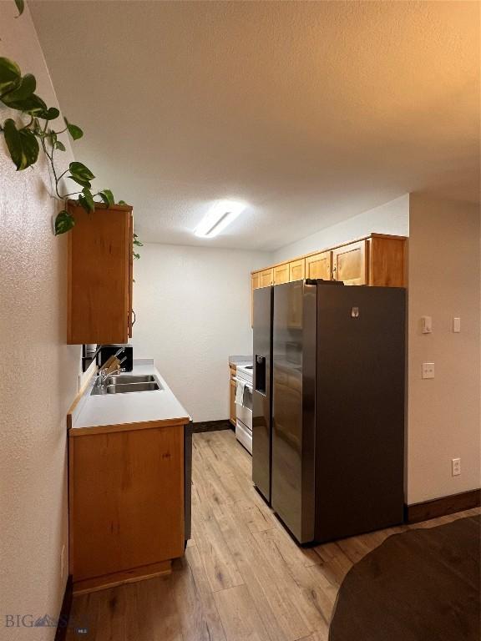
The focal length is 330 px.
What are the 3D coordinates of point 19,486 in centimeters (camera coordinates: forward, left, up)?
(90, 61, -46)

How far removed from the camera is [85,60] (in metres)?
1.20

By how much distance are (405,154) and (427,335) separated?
1341 mm

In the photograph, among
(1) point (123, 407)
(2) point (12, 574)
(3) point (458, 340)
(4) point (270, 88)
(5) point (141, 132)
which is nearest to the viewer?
(2) point (12, 574)

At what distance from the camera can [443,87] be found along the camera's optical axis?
132 cm

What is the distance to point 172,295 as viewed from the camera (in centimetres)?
430

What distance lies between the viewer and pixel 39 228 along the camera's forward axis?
44.6 inches

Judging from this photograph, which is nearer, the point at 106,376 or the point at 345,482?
the point at 345,482

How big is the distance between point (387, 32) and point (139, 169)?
1.49 meters

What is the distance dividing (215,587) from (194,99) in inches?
97.2

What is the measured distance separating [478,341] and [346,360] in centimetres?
133

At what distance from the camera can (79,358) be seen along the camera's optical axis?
90.9 inches

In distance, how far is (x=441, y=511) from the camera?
2.54m

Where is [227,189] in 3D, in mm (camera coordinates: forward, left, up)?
(2387, 95, 955)

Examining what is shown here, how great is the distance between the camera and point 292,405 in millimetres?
2279

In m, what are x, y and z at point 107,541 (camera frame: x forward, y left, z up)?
(1.78, 0.73, -1.21)

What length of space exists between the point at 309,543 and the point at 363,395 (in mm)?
1045

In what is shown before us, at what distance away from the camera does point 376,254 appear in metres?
2.36

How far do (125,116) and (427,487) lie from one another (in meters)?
3.15

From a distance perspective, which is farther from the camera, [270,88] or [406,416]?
[406,416]

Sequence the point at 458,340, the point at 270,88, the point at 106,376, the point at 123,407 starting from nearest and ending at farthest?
the point at 270,88, the point at 123,407, the point at 458,340, the point at 106,376

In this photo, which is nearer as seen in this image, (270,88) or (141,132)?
(270,88)

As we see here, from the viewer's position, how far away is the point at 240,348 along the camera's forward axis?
4.60 metres
